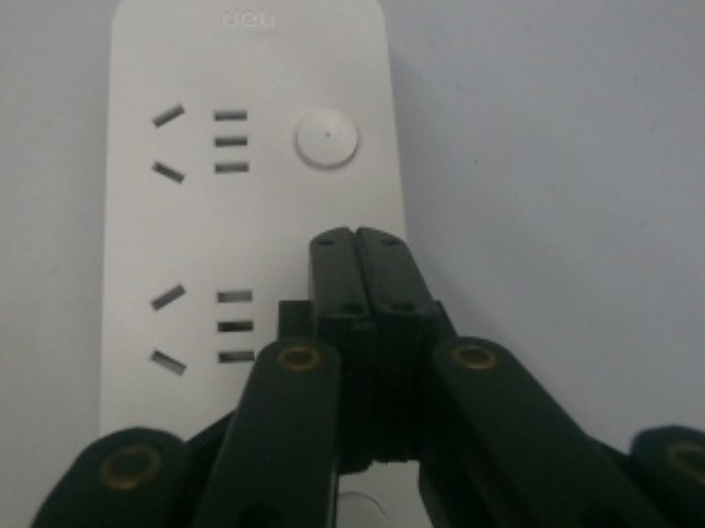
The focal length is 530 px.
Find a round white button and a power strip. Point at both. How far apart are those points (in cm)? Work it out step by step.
Round white button: pixel (325, 132), depth ≈ 12.2 cm
Power strip: pixel (255, 151), depth ≈ 12.1 cm
Gap in the image plane ≈ 1.7 cm
Depth gap = 12.2 - 12.1 = 0.1 cm
Straight-line distance = √(gap in the image plane² + depth gap²) = √(1.7² + 0.1²) = 1.7 cm
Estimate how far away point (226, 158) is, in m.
0.12
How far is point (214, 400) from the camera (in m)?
0.11
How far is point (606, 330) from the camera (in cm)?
14.8
